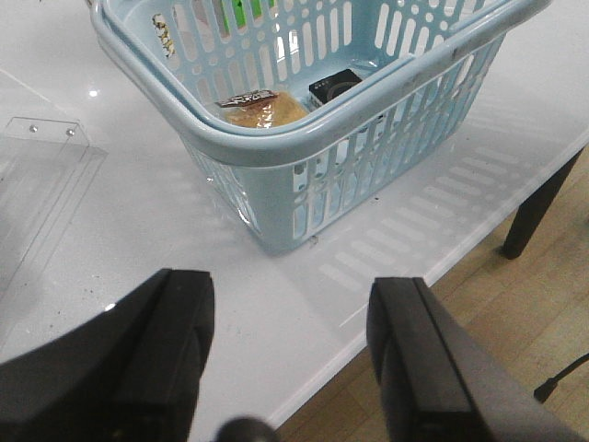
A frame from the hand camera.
between the spot at (528, 364) and the spot at (264, 213) which is further from camera
The spot at (528, 364)
How much distance lies between the spot at (408, 411) and the spot at (350, 187), point to point, in millimetres?
318 millimeters
how far apart the spot at (285, 289) and the spot at (264, 213)
Use millimetres.
87 millimeters
Is the spot at (408, 411) in excess of 40 millimeters from the lens? Return a boolean.
True
distance the spot at (99, 102) and the spot at (220, 22)
Use millimetres.
216 millimeters
What's farther from the viewpoint: the spot at (99, 102) or the spot at (220, 22)?
The spot at (99, 102)
